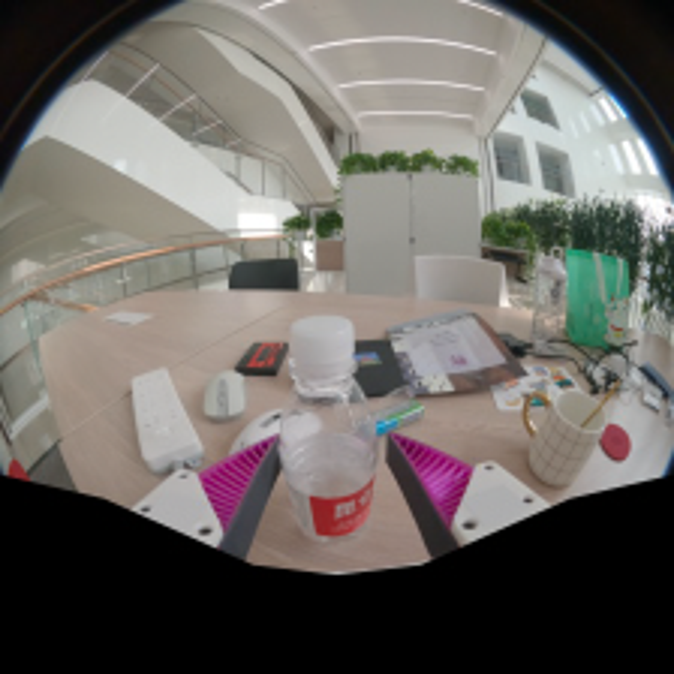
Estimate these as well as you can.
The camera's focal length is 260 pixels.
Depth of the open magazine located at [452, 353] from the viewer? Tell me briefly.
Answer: Looks like 0.415 m.
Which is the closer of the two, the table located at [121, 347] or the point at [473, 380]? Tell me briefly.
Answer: That's the point at [473, 380].
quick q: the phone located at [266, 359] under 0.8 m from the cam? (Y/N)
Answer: Y.
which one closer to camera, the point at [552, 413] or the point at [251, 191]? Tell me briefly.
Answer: Going with the point at [552, 413].
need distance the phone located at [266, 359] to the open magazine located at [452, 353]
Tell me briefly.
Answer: It's about 0.313 m.
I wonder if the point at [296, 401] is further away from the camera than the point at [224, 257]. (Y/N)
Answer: N.
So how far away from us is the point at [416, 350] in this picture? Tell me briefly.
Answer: Its depth is about 0.448 m.
